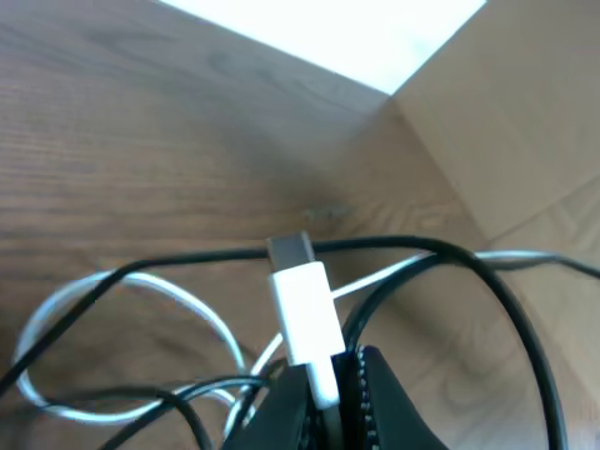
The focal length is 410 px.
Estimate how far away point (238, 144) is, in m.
0.426
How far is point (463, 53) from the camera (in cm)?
86.0
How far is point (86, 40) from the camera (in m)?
0.353
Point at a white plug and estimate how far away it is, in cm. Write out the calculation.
Pixel: (306, 314)
Opposite edges: (288, 237), (329, 407)
Size in the image = sqrt((329 - 288)^2 + (407 - 237)^2) = 175 px
Real size ≈ 3.5 cm
Distance from the camera = focal length * real size / size in the image = 410 * 3.5 / 175 = 8.2 cm
